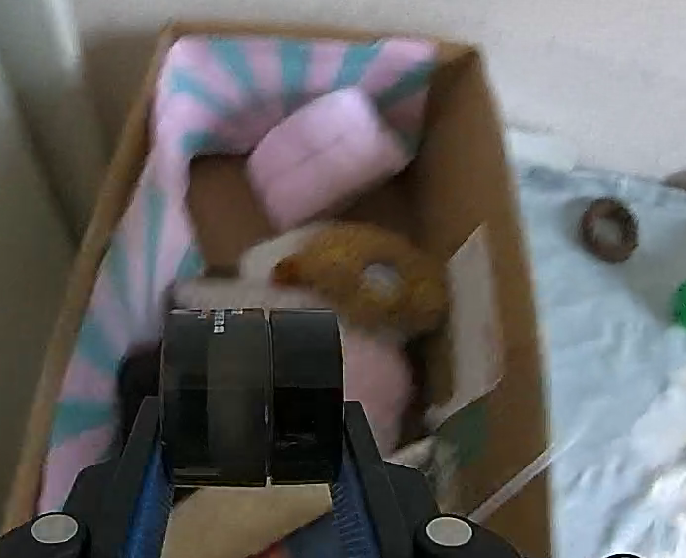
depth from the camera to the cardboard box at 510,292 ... 25.9 centimetres
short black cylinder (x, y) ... 251,396
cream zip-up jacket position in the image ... not in frame
